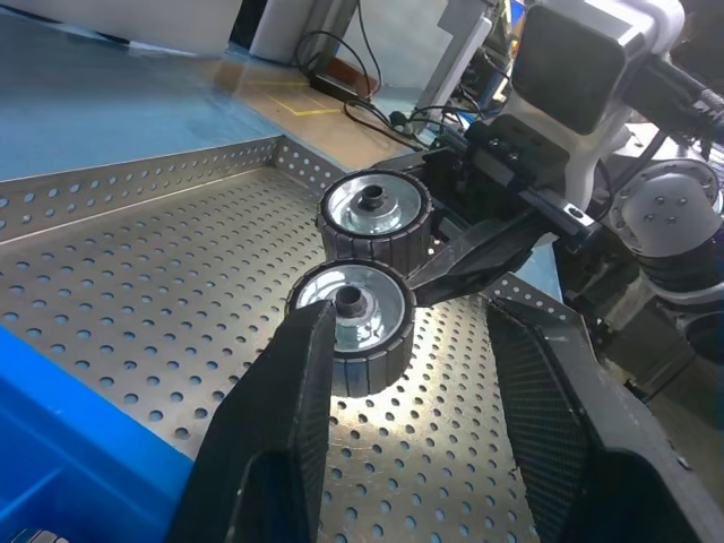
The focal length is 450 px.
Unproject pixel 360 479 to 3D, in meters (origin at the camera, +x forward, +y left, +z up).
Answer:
(0.227, 0.004, -0.106)

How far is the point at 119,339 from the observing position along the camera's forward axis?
0.226 meters

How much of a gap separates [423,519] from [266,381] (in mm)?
192

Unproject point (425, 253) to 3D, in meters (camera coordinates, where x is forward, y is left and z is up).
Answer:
(0.153, -0.020, 0.007)

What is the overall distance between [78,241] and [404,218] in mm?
223

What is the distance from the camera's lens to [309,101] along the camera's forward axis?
853mm

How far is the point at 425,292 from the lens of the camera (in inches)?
5.90

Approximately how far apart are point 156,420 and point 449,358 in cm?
22.4

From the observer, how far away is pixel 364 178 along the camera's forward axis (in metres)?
0.155

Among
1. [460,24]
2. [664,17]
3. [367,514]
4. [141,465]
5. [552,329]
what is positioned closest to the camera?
[552,329]

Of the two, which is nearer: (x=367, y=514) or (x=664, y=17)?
(x=664, y=17)

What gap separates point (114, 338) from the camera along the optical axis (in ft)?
0.737

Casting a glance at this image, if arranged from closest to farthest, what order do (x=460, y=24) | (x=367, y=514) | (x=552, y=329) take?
(x=552, y=329) < (x=367, y=514) < (x=460, y=24)

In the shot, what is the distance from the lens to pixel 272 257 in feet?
1.159

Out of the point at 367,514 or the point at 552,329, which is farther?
the point at 367,514

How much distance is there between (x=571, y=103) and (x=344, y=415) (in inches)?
7.68

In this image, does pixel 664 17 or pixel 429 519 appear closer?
pixel 664 17

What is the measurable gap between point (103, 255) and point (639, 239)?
33.3 centimetres

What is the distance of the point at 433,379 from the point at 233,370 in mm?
148

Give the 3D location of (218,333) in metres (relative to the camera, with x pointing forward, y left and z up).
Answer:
(0.262, 0.088, -0.035)

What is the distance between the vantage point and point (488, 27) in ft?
3.028

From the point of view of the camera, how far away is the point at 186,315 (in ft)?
0.855

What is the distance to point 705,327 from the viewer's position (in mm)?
321
